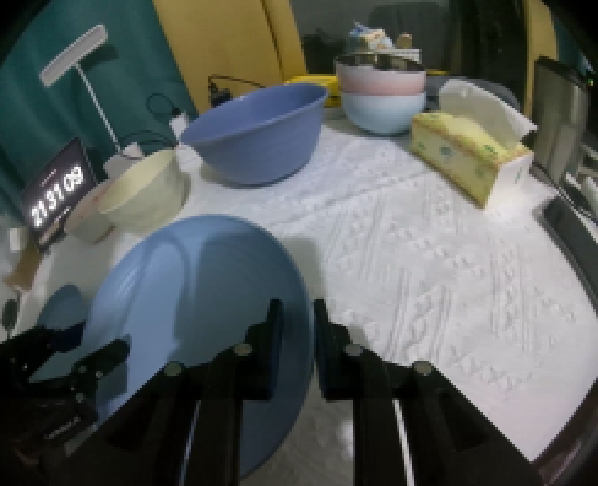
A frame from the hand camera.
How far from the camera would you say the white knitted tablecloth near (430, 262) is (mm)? around 144 mm
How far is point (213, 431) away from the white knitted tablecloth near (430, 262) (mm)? around 159 mm
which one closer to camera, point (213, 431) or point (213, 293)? point (213, 431)
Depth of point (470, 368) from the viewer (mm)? around 91 mm
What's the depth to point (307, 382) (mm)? around 82 mm
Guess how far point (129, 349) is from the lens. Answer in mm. around 135 mm
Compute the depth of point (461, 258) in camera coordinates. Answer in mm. around 138 mm
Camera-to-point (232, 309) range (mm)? around 148 mm
